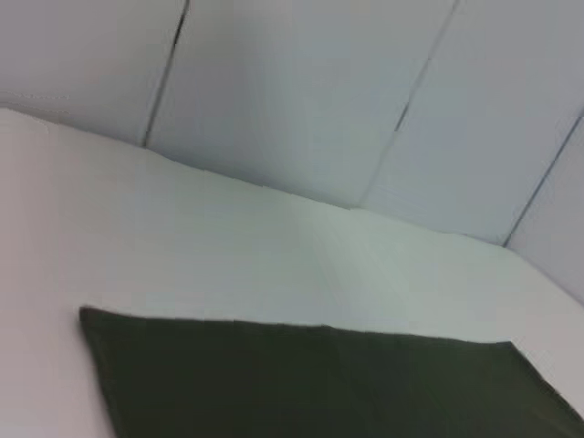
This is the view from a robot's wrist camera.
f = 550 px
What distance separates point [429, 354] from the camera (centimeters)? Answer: Looks like 59.3 centimeters.
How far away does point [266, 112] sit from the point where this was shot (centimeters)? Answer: Roughly 85.0 centimeters.
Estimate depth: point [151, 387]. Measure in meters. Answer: The depth is 0.387 meters.
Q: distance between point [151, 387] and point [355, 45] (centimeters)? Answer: About 62.9 centimeters, straight-line.
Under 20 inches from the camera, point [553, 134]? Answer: no
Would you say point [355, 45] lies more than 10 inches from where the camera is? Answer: yes
